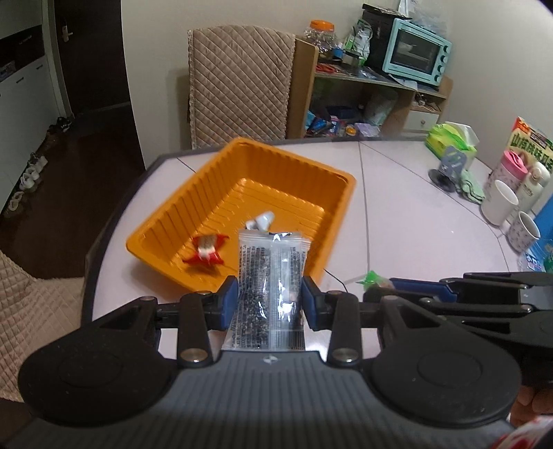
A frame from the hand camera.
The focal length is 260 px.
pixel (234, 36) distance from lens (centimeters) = 81.5
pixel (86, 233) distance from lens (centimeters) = 118.6
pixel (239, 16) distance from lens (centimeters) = 89.4
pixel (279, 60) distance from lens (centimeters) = 92.2
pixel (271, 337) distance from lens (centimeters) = 13.2
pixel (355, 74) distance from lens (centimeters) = 92.9
